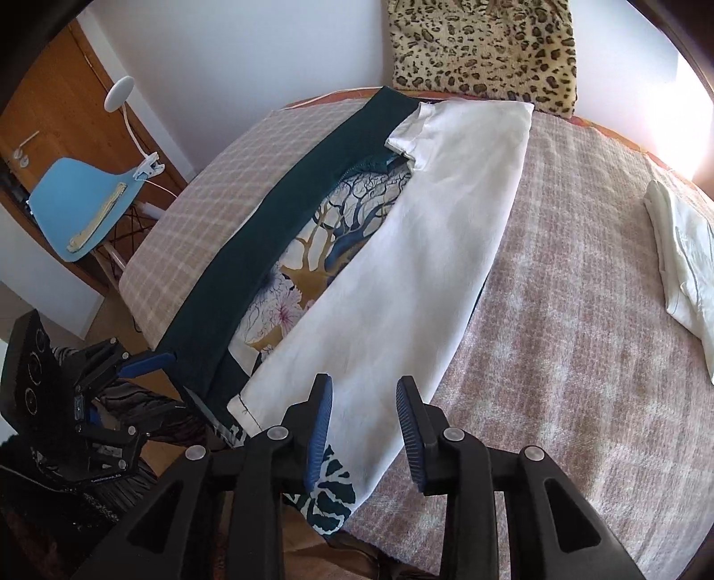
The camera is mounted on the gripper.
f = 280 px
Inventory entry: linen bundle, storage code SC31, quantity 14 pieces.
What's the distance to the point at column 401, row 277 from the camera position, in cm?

19.5 centimeters

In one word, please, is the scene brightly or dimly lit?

Brightly

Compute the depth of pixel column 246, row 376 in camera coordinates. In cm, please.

19.4 centimeters

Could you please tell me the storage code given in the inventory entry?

The storage code is SC31.

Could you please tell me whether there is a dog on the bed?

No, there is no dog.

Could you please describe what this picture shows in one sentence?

A gripper's black fingers reach over a bed with a checked cover, where a white and dark green garment with a printed tree design is laid out, with a leopard-print cushion and a blue chair behind.

